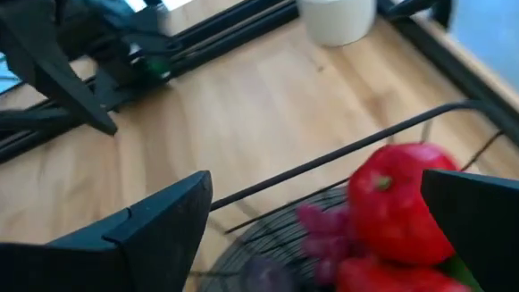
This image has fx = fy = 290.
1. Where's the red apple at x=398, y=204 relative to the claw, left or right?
Right.
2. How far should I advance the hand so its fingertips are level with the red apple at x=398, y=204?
28 mm.
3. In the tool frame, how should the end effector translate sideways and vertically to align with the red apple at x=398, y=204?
Right: 45 mm and down: 30 mm.
